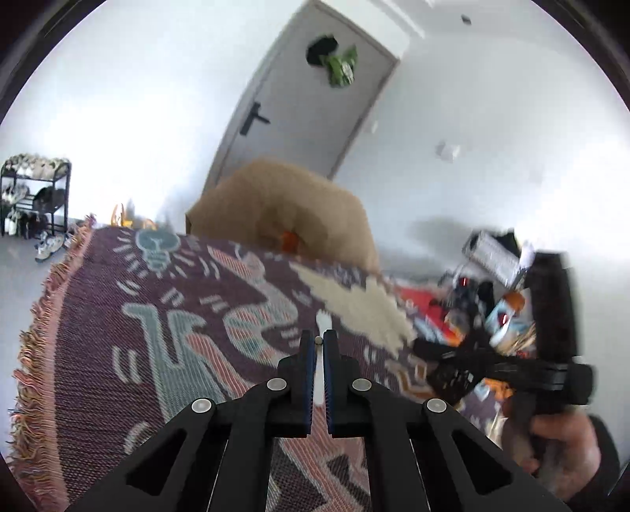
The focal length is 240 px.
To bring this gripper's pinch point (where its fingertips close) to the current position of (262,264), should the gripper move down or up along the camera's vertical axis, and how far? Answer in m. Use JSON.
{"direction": "up", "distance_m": 0.052}

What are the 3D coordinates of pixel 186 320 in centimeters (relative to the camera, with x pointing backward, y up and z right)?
(-23.3, -5.1, -14.2)

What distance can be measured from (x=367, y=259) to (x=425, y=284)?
0.299 m

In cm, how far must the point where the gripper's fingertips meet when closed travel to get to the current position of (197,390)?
13.2

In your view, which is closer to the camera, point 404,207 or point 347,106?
point 404,207

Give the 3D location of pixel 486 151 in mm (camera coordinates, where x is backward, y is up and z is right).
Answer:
(-837, 587, 805)

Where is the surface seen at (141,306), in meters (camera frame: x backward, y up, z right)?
(-0.211, -0.035, -0.190)

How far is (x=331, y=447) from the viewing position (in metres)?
0.185

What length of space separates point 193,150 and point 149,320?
141.2 cm

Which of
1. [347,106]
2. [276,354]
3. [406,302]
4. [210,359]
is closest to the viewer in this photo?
[210,359]

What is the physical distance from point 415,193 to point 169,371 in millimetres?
1297

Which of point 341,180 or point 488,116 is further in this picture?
point 341,180

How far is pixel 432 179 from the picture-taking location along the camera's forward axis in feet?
3.564

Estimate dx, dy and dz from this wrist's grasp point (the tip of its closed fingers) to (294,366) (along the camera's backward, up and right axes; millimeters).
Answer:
(42, 0, -8)

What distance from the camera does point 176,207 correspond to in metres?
1.373

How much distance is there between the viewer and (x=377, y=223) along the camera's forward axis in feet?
4.480

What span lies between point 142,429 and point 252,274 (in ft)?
0.933

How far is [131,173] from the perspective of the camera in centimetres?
107.6

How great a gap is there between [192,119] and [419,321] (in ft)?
5.000

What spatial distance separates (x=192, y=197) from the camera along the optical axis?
1.388 meters

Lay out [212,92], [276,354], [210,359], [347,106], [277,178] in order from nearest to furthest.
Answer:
1. [210,359]
2. [276,354]
3. [277,178]
4. [212,92]
5. [347,106]

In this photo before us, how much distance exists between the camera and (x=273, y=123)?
1321 mm

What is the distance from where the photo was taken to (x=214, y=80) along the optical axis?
978 millimetres

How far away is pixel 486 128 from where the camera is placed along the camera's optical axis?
2.692 ft

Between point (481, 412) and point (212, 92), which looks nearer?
point (481, 412)

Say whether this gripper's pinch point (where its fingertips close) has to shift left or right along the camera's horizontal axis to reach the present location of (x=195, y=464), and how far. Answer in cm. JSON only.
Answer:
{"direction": "left", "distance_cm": 3.1}

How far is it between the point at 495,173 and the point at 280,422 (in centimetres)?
121.2
